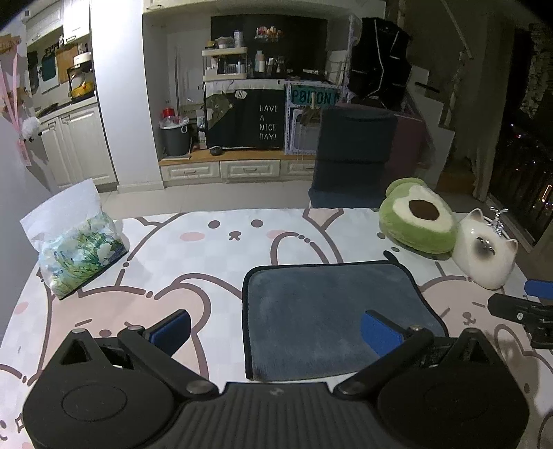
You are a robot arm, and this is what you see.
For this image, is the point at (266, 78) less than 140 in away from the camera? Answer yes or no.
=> yes
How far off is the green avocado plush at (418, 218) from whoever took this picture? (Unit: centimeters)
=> 43
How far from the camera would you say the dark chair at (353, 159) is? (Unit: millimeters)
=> 1102
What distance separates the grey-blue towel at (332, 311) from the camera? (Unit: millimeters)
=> 360
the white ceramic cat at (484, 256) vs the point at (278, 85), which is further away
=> point at (278, 85)
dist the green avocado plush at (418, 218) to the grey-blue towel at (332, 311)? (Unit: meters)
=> 0.25
